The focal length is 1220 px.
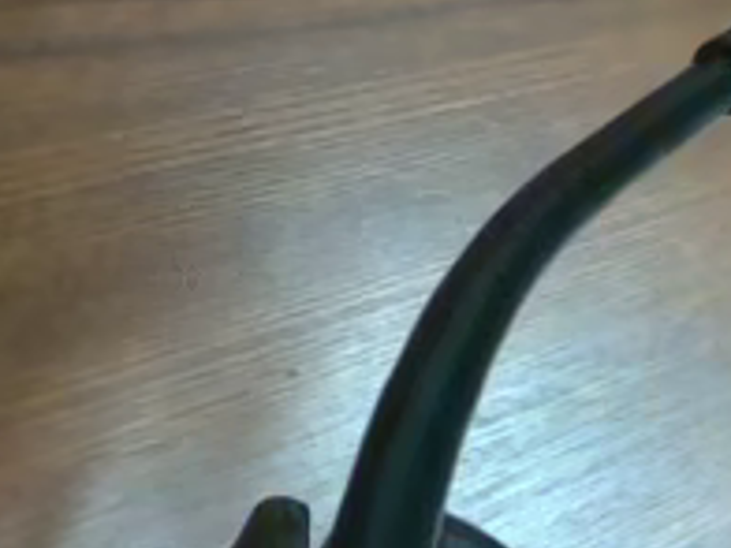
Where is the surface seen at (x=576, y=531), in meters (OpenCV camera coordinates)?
(0.060, 0.073, 0.358)

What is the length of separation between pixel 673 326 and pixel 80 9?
212mm

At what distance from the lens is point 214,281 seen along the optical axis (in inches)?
10.70

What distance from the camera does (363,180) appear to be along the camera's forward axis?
29.2cm

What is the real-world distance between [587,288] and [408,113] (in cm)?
8.4

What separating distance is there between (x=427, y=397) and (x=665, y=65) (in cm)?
28.1

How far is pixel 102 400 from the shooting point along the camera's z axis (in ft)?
0.852

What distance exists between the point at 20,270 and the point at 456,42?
12.4 centimetres

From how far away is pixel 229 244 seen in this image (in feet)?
0.893

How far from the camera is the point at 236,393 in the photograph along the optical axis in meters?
0.280

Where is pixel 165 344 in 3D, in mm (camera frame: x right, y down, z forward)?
(-43, 15, 266)

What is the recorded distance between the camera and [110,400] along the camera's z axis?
0.260 metres

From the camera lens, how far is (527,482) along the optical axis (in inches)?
13.49

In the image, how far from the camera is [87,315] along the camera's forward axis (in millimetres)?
254

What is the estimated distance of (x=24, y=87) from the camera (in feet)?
0.781

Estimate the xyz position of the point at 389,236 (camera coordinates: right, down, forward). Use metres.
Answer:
(0.006, -0.010, 0.300)

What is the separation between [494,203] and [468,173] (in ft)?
0.041
